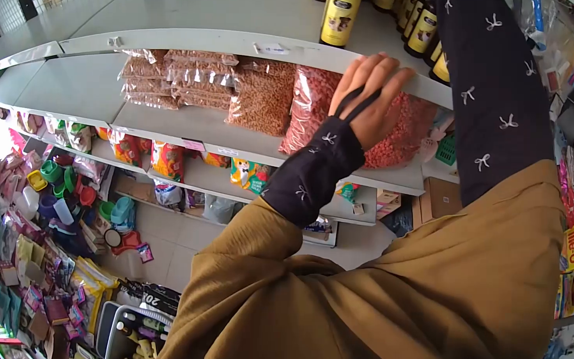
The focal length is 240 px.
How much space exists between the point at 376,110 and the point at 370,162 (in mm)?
274

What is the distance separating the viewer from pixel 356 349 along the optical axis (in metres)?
0.168

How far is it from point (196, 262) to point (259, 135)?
0.346 meters

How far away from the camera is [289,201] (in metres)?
0.299

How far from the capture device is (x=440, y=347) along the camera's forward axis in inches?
4.89

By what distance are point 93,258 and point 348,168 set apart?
4.881ft

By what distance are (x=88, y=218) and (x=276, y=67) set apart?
1.312m

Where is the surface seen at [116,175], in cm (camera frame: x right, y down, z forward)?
(-106.0, -0.8, 123.3)

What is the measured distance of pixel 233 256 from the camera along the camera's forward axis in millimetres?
278

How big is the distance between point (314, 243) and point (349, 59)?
1151 mm

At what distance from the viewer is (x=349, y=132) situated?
0.283 meters

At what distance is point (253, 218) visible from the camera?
0.298m

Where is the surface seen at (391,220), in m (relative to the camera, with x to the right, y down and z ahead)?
(0.651, 0.264, 1.403)

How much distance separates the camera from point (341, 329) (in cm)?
19.9

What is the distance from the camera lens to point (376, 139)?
0.298 metres

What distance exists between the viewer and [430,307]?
6.93 inches

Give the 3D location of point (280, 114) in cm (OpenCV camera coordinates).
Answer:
(-1.4, -14.8, 53.8)
